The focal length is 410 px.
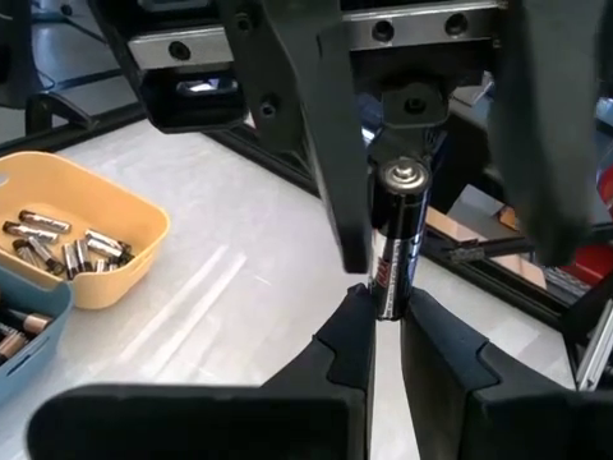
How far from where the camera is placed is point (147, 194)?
1.662 feet

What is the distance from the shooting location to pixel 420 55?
108 millimetres

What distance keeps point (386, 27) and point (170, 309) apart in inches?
13.69

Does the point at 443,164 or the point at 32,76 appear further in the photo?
the point at 32,76

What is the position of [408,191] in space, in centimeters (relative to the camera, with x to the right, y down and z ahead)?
(1.9, -0.7, 7.7)

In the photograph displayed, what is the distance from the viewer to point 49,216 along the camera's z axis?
16.41 inches

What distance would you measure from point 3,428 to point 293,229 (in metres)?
0.358

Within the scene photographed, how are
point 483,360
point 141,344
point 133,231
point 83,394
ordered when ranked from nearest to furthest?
point 83,394
point 483,360
point 141,344
point 133,231

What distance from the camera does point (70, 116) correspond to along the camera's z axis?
0.531 meters

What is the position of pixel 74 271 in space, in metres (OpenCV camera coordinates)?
(-0.203, 0.036, 0.375)

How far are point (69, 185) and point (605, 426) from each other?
0.461 meters

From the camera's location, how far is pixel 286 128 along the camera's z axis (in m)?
0.127

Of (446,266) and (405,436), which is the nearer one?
(405,436)

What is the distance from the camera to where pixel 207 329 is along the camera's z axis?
1.292 ft

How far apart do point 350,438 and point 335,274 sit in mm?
485

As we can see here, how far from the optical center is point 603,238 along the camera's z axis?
20.63 inches

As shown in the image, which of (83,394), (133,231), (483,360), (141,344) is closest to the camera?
(83,394)

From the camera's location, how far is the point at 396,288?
93mm

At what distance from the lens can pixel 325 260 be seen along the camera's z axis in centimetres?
53.4

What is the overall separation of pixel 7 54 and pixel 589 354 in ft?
7.712

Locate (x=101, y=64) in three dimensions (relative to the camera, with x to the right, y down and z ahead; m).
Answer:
(-1.241, -1.006, 2.597)

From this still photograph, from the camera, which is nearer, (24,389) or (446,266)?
(24,389)

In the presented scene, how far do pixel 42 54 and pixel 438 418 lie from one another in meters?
2.978
